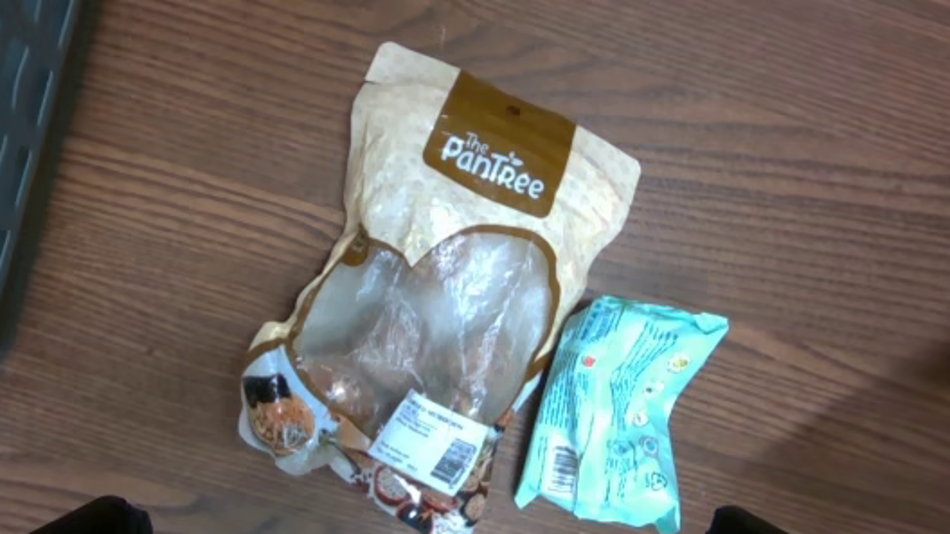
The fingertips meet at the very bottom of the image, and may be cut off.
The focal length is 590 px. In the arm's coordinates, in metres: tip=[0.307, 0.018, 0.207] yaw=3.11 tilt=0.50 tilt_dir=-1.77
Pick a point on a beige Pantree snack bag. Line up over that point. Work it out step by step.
Beige Pantree snack bag: at (389, 378)
Where the gripper would land: (382, 410)
Offset right in the picture ≈ 0.004 m
Offset up in the picture ≈ 0.015 m
Picture right, in the arm's axes = (cos(yaw), sin(yaw)) = (cos(3.11), sin(3.11)) = (-1.000, 0.032)
Picture up, in the arm's axes = (-sin(yaw), cos(yaw)) = (-0.032, -1.000)
Move = offset right × picture right + offset up × picture up = 0.004 × (-1.000, 0.032) + 0.015 × (-0.032, -1.000) = (-0.004, -0.015) m
Goal = tip + move = (0.307, 0.018) + (-0.004, -0.015) = (0.303, 0.003) m
Length of the move = √((-0.004)² + (-0.015)²) = 0.016 m
Already lined up (within 0.02 m)? 0.016 < 0.02, so yes
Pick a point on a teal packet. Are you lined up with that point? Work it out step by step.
Teal packet: at (637, 347)
Where the gripper would land: (382, 410)
Offset right in the picture ≈ 0.124 m
Offset up in the picture ≈ 0.031 m
Picture right, in the arm's axes = (cos(yaw), sin(yaw)) = (cos(3.11), sin(3.11)) = (-1.000, 0.032)
Picture up, in the arm's axes = (-sin(yaw), cos(yaw)) = (-0.032, -1.000)
Move = offset right × picture right + offset up × picture up = 0.124 × (-1.000, 0.032) + 0.031 × (-0.032, -1.000) = (-0.125, -0.027) m
Goal = tip + move = (0.307, 0.018) + (-0.125, -0.027) = (0.182, -0.009) m
Length of the move = √((-0.125)² + (-0.027)²) = 0.128 m
Lined up (within 0.02 m)? 0.128 ≥ 0.02, so no
